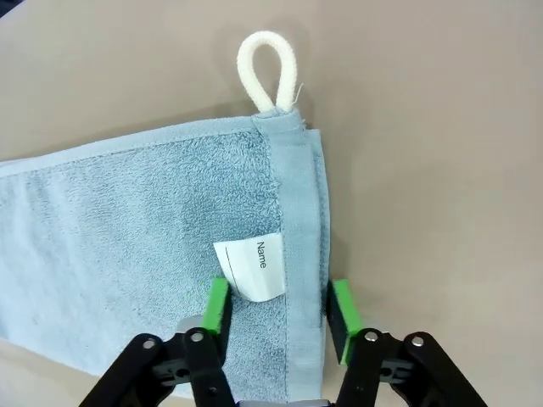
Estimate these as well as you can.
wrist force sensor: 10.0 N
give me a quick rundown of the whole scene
A light blue towel with a white hanging loop and a white tag reading "Name" lies on a plain tan surface. A black two-finger gripper with green pads reaches in from the bottom, with its fingers on either side of the towel's edge.

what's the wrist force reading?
The wrist force sensor reads 10.0 N.

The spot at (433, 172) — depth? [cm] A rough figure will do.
13

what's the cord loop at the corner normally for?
Hanging it on a hook

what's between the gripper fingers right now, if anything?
The edge of a blue towel

